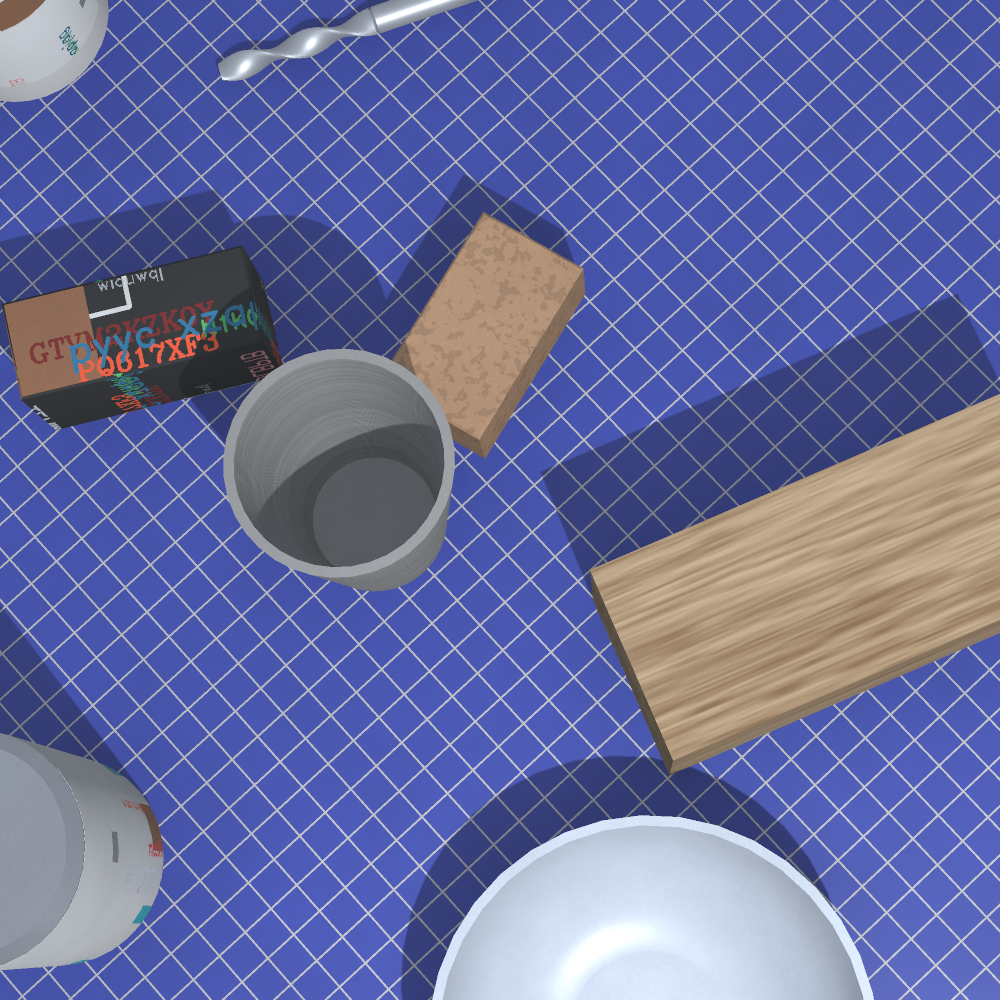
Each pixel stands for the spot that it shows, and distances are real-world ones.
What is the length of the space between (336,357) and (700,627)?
0.132 metres

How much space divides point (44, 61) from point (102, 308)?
96 mm

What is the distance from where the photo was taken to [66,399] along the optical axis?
768 mm

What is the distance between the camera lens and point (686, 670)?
70.6cm

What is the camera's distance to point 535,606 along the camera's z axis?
30.88 inches

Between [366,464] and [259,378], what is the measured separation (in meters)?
0.046

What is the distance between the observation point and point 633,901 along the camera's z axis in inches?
29.85

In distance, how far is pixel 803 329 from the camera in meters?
0.795

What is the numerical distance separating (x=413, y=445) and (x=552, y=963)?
16.8 cm

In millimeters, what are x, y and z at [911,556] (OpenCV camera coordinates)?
(120, 17, 708)

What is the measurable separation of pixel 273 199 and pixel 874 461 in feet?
0.752

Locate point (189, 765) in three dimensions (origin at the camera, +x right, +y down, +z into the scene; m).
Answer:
(-0.100, 0.086, 0.782)

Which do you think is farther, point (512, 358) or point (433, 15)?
point (433, 15)

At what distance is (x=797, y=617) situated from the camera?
70.7 centimetres

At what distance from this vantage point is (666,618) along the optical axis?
0.709 meters

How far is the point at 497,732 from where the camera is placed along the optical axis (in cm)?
77.8

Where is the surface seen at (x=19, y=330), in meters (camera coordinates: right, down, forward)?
(-0.151, -0.053, 0.760)

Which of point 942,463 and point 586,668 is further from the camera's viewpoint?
point 586,668

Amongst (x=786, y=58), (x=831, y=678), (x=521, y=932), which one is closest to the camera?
(x=831, y=678)

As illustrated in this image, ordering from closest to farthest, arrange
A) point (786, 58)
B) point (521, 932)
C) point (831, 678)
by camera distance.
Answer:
point (831, 678) → point (521, 932) → point (786, 58)

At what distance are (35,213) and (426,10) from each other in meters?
0.148

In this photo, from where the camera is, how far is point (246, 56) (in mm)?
814

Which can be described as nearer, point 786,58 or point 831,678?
point 831,678
